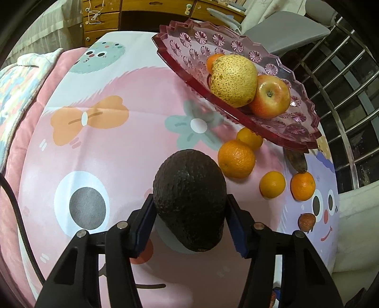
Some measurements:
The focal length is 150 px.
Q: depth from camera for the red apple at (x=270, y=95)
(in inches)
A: 6.3 in
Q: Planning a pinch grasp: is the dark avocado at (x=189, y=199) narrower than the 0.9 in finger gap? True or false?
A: False
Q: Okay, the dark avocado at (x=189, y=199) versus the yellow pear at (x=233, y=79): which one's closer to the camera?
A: The dark avocado
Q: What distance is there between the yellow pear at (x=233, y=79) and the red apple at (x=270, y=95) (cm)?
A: 6.2 cm
